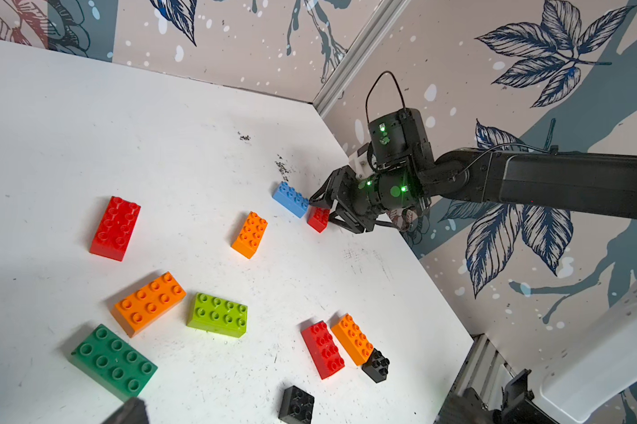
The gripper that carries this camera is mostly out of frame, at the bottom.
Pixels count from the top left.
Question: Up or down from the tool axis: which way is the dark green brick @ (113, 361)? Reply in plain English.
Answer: To aim directly at the dark green brick @ (113, 361), the end effector must shift, in its own frame, down.

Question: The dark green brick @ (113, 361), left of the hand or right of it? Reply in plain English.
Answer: With respect to the fingers, the dark green brick @ (113, 361) is located on the left.

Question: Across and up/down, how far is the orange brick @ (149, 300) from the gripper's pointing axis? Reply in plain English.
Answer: The sideways and vertical offset from the gripper's axis to the orange brick @ (149, 300) is 144 mm left and 104 mm down.

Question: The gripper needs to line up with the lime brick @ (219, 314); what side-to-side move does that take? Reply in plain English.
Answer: To line the gripper up with the lime brick @ (219, 314), it needs to move 83 mm left.

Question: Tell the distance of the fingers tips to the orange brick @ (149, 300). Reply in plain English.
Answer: Right now, the orange brick @ (149, 300) is 255 mm from the gripper tips.

